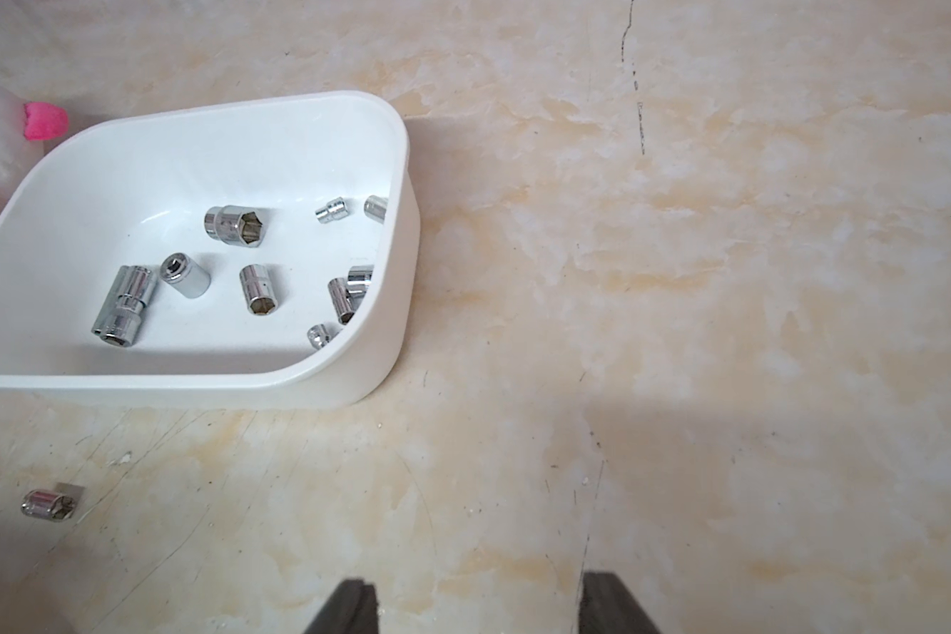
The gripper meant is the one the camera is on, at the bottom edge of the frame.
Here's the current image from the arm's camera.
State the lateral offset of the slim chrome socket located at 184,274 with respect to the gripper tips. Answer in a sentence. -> That's 18.4 cm left.
